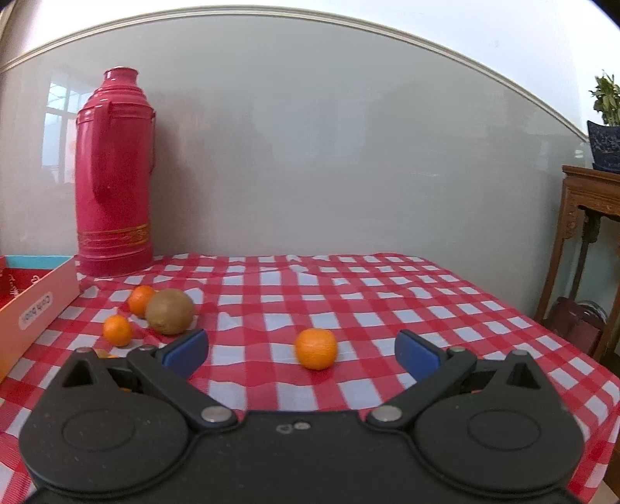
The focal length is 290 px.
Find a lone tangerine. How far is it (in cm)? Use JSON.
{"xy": [316, 348], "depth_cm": 23.1}
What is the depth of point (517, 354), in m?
0.07
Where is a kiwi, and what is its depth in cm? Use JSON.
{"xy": [169, 311], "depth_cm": 25.9}
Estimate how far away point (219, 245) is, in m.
0.56
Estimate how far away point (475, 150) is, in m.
0.60
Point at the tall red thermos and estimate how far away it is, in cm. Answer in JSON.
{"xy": [114, 175], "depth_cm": 35.6}
